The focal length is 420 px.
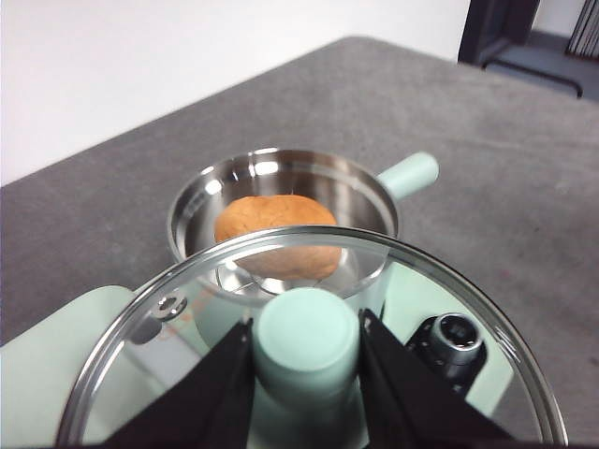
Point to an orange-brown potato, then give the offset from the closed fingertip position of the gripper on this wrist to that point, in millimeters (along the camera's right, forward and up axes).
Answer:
(273, 211), offset (-25, 190, 39)

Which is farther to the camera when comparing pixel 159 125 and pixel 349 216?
pixel 159 125

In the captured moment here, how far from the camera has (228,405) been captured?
91 millimetres

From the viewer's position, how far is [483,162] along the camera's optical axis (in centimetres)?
57.9

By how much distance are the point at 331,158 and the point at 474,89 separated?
51.3 centimetres

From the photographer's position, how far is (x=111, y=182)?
0.537 meters

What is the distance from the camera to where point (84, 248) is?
45.4cm

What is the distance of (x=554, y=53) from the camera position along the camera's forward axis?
277.8 centimetres

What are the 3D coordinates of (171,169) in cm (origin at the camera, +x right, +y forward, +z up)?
(-17.7, 55.8, 7.2)

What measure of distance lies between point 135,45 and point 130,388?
0.548 m

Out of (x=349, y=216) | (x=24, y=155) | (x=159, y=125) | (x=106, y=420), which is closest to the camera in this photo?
(x=106, y=420)

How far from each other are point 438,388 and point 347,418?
41 millimetres

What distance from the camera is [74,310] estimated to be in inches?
11.95

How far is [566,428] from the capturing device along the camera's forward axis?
323 mm

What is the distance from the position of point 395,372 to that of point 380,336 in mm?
16

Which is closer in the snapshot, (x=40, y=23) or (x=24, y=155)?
(x=40, y=23)

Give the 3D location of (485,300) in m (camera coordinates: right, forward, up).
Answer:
(0.070, 0.168, -0.030)

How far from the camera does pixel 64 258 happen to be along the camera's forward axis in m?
0.444
